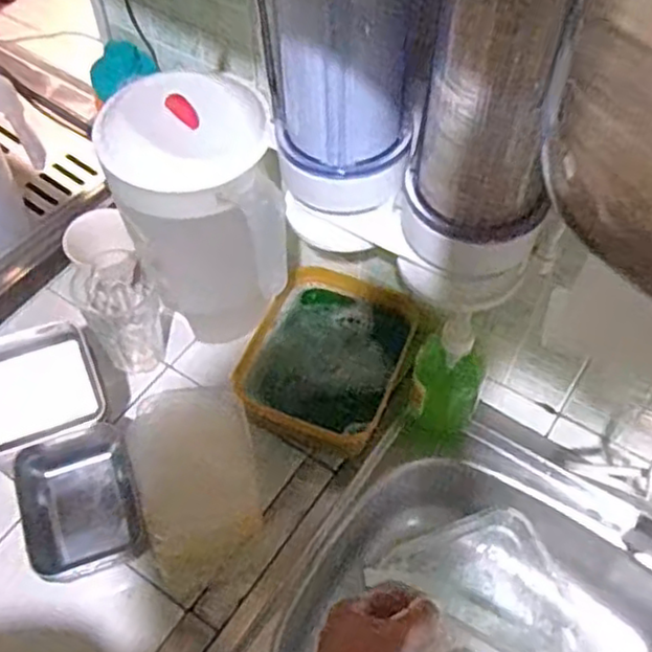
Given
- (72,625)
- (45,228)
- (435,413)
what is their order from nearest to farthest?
(72,625) < (435,413) < (45,228)

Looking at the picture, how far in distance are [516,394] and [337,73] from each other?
0.447m

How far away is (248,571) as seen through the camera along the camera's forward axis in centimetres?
71.2

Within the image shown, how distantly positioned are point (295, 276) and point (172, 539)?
0.321 metres

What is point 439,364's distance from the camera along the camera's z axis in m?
0.752

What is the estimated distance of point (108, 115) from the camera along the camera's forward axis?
0.674m

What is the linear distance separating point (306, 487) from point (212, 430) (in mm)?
115

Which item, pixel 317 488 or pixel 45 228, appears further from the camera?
pixel 45 228

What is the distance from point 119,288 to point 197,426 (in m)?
0.186

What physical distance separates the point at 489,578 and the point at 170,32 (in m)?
0.692

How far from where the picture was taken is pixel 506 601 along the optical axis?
815 mm

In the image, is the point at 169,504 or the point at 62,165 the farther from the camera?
the point at 62,165

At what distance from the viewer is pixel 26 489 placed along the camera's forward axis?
706 millimetres

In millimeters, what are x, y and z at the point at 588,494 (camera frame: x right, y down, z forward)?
(284, 183, 779)

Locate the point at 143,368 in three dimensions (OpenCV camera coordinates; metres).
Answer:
(-0.207, 0.049, 0.822)

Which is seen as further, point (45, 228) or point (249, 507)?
point (45, 228)

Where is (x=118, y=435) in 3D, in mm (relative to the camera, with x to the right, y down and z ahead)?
(-212, 113, 736)

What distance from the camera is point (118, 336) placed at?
795mm

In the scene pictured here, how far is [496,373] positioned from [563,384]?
2.91 inches

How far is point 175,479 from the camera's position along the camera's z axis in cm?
73.3

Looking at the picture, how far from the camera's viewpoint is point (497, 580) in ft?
2.720

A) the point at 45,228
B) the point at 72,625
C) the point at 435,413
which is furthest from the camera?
the point at 45,228

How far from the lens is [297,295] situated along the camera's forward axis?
0.839m
